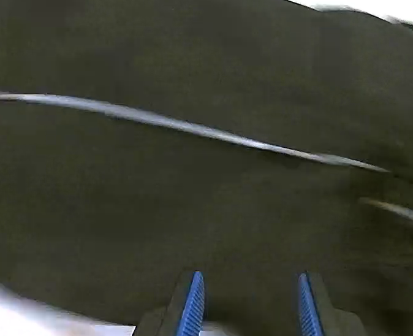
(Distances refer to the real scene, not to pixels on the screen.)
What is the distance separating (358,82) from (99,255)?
170 millimetres

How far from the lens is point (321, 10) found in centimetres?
22.4

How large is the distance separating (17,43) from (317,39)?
0.567 feet

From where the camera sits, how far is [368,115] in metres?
0.197

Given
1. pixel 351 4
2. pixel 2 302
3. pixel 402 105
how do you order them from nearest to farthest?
1. pixel 2 302
2. pixel 402 105
3. pixel 351 4

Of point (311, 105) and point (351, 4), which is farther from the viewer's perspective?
point (351, 4)

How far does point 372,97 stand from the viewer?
20.3cm

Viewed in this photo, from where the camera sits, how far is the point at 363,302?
0.172 meters

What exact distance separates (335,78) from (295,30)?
0.037 meters

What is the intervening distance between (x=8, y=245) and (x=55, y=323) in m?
0.045

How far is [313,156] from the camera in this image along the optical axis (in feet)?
0.595

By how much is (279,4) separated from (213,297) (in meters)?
0.169

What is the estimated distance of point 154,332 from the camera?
0.086m

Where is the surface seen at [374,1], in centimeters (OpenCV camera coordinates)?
(13.9, -14.4, 27.4)

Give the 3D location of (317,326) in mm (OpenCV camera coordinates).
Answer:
(27, 39, 84)

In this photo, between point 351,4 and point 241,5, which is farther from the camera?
point 351,4

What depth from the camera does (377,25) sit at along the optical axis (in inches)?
8.91

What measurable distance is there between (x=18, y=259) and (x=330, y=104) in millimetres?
181

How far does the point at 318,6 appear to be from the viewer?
0.260 m

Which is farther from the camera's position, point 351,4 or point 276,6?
point 351,4

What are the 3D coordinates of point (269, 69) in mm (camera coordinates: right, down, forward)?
(32, -52, 190)

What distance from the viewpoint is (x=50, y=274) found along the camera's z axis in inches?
6.60

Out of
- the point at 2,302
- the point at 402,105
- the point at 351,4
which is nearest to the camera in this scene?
the point at 2,302
